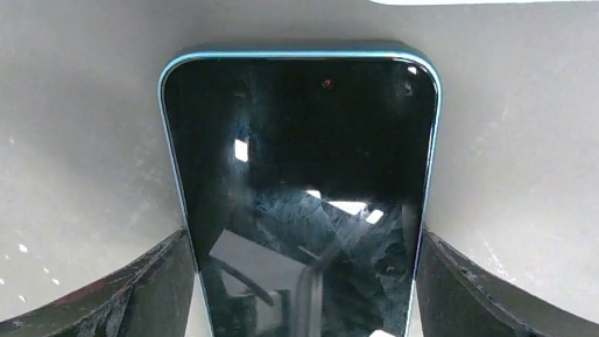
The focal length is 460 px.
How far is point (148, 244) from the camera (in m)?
0.15
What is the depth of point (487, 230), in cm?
14.8
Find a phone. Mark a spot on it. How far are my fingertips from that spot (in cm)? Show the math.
Where the fingertips would meet: at (307, 241), depth ≈ 14.9 cm
Phone: at (302, 146), depth ≈ 12.2 cm
Ahead = object depth − fingertip depth = 12.2 − 14.9 = -2.7 cm
Right of the fingertips ≈ -0.1 cm
Down from the fingertips ≈ -2.9 cm
Straight-line distance = √(ahead² + right² + down²) = √((-2.7)² + (-0.1)² + (-2.9)²) = 4.0 cm
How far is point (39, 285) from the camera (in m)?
0.17
